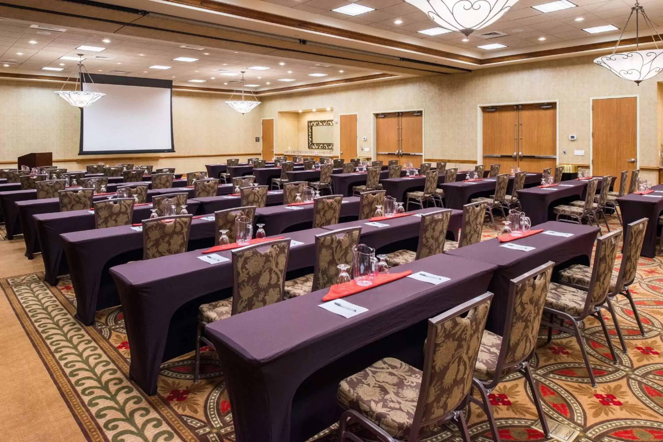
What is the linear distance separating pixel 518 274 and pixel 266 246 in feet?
5.44

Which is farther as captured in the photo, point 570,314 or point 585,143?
point 585,143

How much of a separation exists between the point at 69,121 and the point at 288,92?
26.5ft

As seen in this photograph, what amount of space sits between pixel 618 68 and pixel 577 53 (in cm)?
333

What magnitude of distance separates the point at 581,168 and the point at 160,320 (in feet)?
37.2

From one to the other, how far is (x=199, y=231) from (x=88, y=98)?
10682 mm

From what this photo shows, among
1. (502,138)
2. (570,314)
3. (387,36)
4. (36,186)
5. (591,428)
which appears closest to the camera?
(591,428)

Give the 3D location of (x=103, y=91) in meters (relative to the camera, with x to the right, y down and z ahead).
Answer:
(-7.61, -4.34, 16.28)

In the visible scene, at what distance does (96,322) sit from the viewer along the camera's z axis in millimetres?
4230

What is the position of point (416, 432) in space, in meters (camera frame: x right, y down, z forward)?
(0.33, 0.81, 1.87)

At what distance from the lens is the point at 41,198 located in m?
7.43

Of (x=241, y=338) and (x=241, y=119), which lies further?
(x=241, y=119)

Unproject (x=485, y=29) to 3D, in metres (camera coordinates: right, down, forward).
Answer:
(3.09, -3.85, 9.79)

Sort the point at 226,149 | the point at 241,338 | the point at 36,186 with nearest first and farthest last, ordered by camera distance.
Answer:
1. the point at 241,338
2. the point at 36,186
3. the point at 226,149

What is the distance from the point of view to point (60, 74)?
52.1 feet

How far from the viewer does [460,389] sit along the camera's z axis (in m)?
2.03

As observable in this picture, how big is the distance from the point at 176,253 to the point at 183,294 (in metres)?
1.21

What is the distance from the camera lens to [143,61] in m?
13.4

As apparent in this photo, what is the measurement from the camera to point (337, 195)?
5484 millimetres

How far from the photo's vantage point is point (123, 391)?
3.07 meters

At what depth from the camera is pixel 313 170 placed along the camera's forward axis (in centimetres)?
1131

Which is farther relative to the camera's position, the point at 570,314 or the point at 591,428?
the point at 570,314

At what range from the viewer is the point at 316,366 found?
83.1 inches
